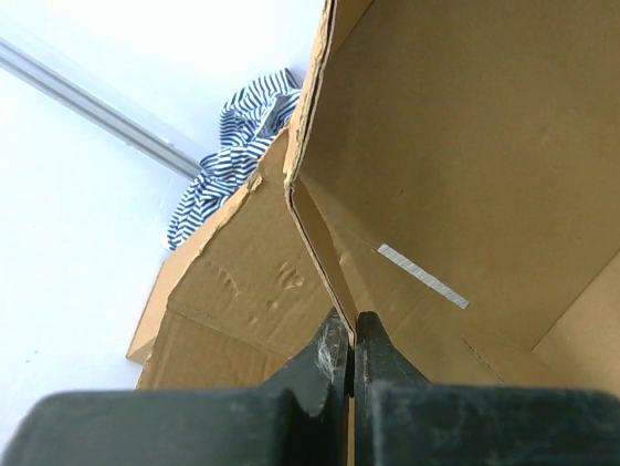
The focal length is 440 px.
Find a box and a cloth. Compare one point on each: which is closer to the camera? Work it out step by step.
Box: pixel (490, 165), depth ≈ 17.3 cm
Cloth: pixel (261, 107), depth ≈ 64.8 cm
Compare the depths: 17.3 < 64.8
Closer: box
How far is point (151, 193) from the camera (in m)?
0.777
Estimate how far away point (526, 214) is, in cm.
19.0
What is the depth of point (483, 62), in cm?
15.3
